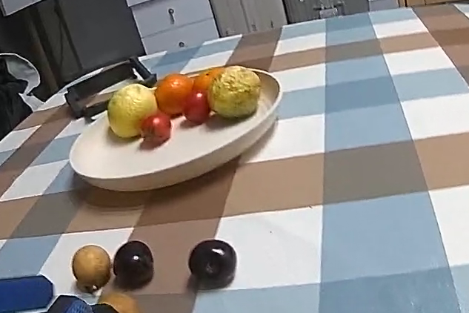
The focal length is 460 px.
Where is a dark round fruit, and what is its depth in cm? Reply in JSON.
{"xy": [135, 259], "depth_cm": 24.0}
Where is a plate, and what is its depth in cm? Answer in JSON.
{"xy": [110, 162], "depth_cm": 38.9}
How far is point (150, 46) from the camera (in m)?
1.884
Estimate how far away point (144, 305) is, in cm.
23.4
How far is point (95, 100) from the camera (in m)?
0.590
